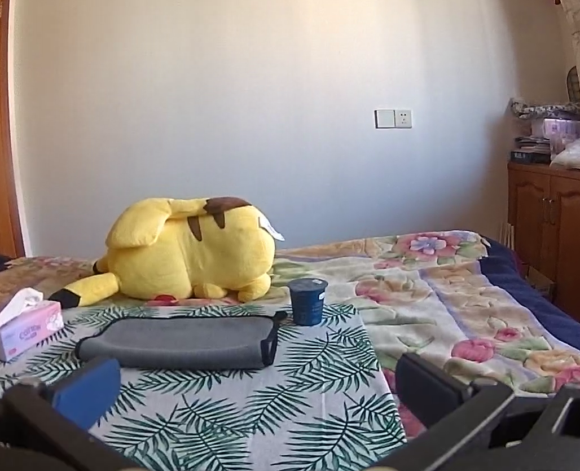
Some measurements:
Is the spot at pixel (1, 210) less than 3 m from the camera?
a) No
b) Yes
b
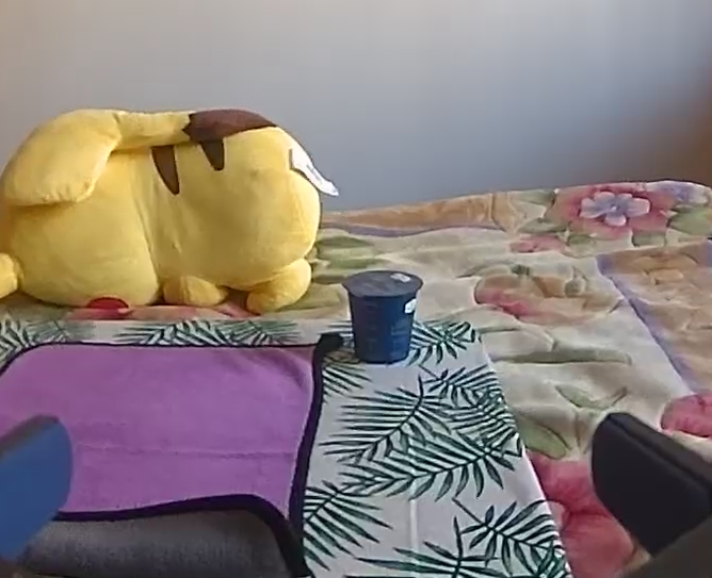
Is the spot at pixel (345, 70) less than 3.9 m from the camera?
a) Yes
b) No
a
